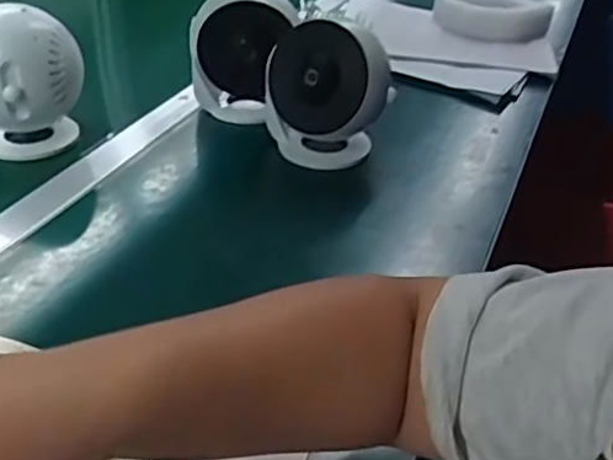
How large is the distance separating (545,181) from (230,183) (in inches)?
47.01

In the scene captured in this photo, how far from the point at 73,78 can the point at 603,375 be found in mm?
564

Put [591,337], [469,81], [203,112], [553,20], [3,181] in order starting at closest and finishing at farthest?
1. [591,337]
2. [3,181]
3. [203,112]
4. [469,81]
5. [553,20]

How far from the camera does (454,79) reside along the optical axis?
885 mm

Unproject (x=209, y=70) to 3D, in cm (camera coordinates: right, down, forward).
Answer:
(-10.2, -16.8, 77.1)

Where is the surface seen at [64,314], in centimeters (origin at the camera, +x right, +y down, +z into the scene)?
(-17.0, 5.9, 52.3)

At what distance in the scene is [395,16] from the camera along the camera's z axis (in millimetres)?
1071

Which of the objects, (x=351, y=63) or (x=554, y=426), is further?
(x=351, y=63)

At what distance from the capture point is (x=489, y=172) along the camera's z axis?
71.2cm

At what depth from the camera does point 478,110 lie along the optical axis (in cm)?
83.1

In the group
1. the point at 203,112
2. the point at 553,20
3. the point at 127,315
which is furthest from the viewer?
the point at 553,20

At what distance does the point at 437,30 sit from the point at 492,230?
18.53 inches

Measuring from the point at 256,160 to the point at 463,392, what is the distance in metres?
0.44

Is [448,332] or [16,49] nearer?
[448,332]

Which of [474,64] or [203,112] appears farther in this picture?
[474,64]

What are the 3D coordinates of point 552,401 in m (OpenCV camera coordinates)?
(0.098, 0.068, 0.291)

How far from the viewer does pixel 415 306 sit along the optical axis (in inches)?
14.61

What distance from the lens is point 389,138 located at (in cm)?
76.5

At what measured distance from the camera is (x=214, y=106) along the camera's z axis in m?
0.80

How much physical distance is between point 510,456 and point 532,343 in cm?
5.3

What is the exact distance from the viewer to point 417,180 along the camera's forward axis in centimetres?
71.3

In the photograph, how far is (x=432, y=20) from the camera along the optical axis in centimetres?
103.6

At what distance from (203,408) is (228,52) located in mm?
546
